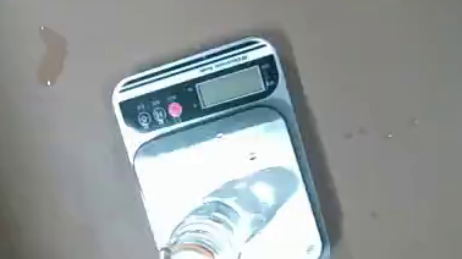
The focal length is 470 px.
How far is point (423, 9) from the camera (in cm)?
36.8
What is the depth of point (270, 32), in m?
0.397
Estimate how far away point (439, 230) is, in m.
0.396
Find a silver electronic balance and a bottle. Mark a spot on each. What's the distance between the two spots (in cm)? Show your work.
Silver electronic balance: pixel (205, 119), depth ≈ 40.2 cm
Bottle: pixel (201, 253), depth ≈ 30.4 cm
Offset in the image plane ≈ 9.6 cm
Depth offset = 40.2 − 30.4 = 9.8 cm
Distance = √(offset in the image plane² + depth offset²) = √(9.6² + 9.8²) = 13.7 cm
